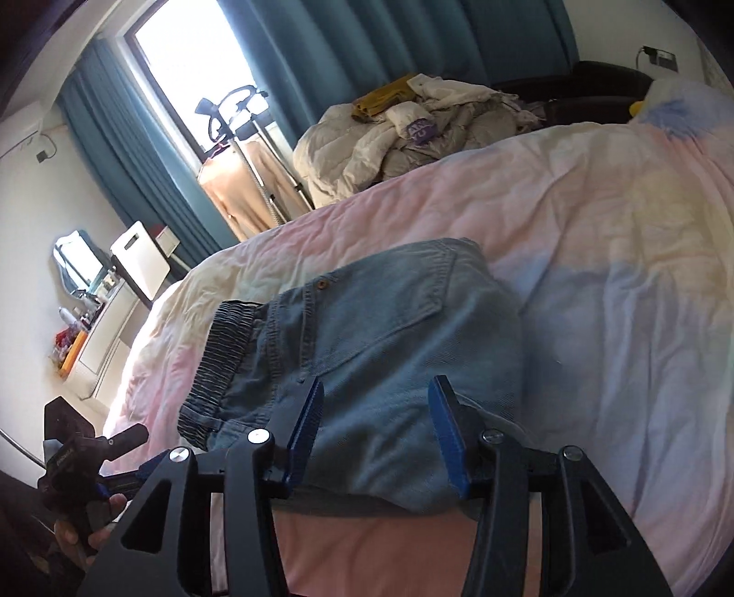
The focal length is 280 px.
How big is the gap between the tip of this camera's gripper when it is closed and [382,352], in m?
0.080

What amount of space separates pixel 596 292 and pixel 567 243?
7.9 cm

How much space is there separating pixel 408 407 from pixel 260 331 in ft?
0.728

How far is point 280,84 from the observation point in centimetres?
99.6

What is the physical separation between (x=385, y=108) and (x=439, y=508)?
1102 mm

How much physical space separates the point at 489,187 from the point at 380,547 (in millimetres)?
469

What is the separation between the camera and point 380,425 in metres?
0.153

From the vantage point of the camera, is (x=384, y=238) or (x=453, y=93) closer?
(x=384, y=238)

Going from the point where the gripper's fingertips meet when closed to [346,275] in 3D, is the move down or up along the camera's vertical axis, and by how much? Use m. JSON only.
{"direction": "up", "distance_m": 0.073}

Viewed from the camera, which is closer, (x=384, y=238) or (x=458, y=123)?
(x=384, y=238)

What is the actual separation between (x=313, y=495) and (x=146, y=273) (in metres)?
1.370

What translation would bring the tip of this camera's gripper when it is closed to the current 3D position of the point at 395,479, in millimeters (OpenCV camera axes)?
(11, 55, 3)

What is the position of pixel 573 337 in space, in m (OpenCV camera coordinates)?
(0.188, 0.026, 0.215)

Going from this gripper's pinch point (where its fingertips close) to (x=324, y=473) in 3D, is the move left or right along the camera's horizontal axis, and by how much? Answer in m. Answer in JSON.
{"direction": "left", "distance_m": 0.033}

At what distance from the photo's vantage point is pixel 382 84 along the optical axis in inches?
41.15

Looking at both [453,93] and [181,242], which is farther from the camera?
[181,242]

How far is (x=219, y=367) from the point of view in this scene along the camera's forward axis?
0.277 meters

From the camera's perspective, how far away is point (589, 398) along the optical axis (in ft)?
0.580

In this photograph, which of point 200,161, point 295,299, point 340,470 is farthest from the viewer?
point 200,161

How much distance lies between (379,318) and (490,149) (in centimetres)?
42.3

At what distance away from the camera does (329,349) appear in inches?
9.90

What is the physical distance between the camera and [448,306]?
0.684ft

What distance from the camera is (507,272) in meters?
0.294

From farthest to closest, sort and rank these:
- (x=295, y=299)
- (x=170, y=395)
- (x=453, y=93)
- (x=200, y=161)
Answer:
1. (x=200, y=161)
2. (x=453, y=93)
3. (x=170, y=395)
4. (x=295, y=299)

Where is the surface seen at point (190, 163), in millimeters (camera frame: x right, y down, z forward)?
(-1144, -914, 1305)

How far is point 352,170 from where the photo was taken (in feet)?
2.936

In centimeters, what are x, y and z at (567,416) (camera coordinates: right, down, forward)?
(15.7, 8.7, 17.7)
